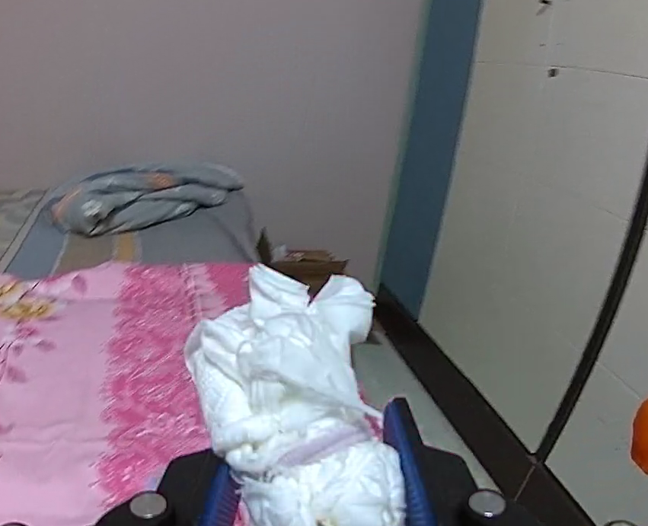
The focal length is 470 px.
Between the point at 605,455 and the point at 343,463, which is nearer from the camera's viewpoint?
the point at 343,463

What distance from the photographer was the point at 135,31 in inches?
55.76

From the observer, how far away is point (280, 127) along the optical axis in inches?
66.76

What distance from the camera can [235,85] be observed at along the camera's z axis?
1592 millimetres

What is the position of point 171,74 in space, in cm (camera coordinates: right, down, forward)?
(-53.5, -68.2, 151.2)

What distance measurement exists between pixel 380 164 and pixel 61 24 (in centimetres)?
135.1

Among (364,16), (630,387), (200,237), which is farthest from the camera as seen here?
(364,16)

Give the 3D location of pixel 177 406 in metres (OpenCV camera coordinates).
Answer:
(-0.167, 0.161, 0.496)

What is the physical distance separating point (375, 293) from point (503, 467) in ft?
3.37

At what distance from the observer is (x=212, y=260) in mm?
1037

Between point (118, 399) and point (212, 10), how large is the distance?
4.747 feet

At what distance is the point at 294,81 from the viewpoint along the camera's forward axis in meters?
1.64

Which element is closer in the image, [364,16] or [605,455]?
[605,455]

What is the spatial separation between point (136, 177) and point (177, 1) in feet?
2.36

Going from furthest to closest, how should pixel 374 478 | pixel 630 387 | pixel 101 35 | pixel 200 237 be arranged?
1. pixel 101 35
2. pixel 200 237
3. pixel 630 387
4. pixel 374 478

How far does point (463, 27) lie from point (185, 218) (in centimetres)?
111.7

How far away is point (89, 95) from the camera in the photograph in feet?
4.77

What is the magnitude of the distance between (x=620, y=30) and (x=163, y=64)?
1420 mm

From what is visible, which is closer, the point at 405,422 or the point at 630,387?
the point at 405,422

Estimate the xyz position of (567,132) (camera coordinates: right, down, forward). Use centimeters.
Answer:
(59.7, -33.0, 101.0)

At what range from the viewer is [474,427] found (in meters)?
1.32

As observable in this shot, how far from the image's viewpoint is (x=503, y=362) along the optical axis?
1.22 m

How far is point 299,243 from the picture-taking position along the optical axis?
6.181 ft
